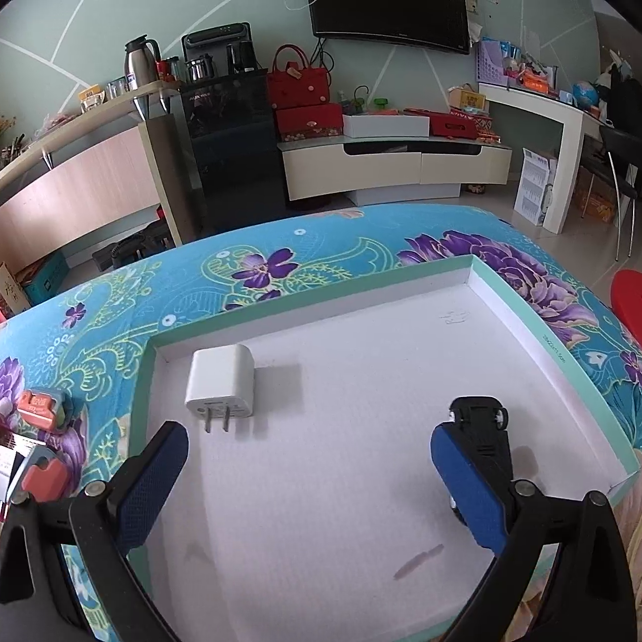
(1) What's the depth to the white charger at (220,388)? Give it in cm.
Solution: 17.8 centimeters
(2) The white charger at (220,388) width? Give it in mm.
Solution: 44 millimeters
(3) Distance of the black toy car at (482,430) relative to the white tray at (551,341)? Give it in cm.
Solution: 10.2 centimeters
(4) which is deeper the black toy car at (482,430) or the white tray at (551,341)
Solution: the white tray
